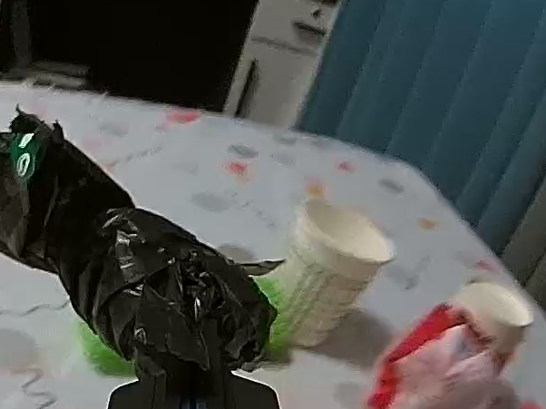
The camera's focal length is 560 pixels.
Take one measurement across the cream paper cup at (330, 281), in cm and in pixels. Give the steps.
Real size ≈ 5.3 cm
Endpoints: (289, 247), (354, 301)
Apparent size = sqrt((354 - 289)^2 + (301 - 247)^2) = 85 px
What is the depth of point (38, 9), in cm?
161.8
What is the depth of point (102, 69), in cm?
168.2
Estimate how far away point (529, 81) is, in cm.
69.7
